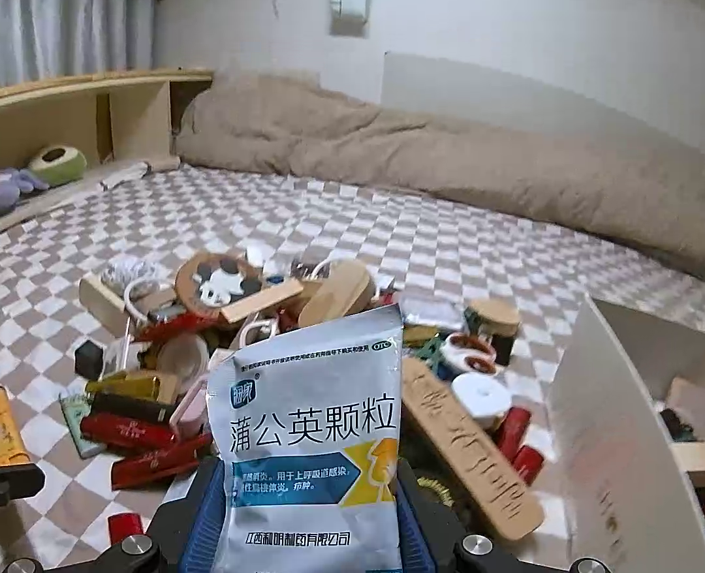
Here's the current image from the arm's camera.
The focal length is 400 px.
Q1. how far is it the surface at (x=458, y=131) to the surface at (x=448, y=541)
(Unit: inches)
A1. I get 44.9 in.

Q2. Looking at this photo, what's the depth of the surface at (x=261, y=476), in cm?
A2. Looks like 10.1 cm.

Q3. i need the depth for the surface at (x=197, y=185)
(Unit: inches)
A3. That's 35.6 in.

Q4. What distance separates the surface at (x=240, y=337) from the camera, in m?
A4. Maybe 0.336 m.

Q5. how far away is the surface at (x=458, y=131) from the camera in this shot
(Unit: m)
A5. Roughly 1.059 m from the viewpoint.

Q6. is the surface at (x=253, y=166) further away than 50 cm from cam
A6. Yes

